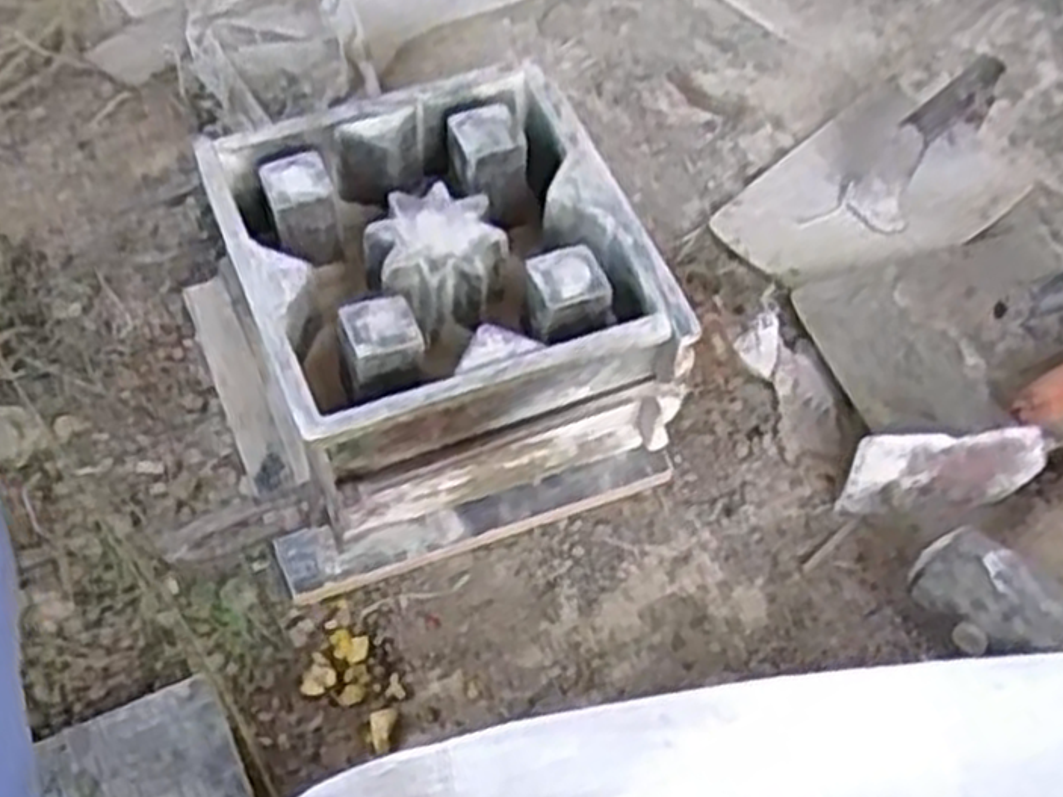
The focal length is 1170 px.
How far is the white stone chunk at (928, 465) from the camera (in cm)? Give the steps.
Endpoints: (847, 477), (1046, 462)
Real size ≈ 12.3 cm
Size in pixels = √((1046 - 847)² + (477 - 462)²) = 200 px
Depth = focal length · real size / size in pixels = 1170 · 12.3 / 200 = 72.0 cm
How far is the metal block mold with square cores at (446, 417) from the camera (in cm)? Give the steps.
Endpoints: (270, 411), (677, 279)
Real size ≈ 26.6 cm
Size in pixels = √((677 - 270)² + (411 - 279)²) = 428 px
Depth = focal length · real size / size in pixels = 1170 · 26.6 / 428 = 72.7 cm
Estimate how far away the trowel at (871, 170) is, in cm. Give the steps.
Endpoints: (716, 238), (1009, 157)
Real size ≈ 21.8 cm
Size in pixels = √((1009 - 716)² + (238 - 157)²) = 304 px
Depth = focal length · real size / size in pixels = 1170 · 21.8 / 304 = 83.9 cm
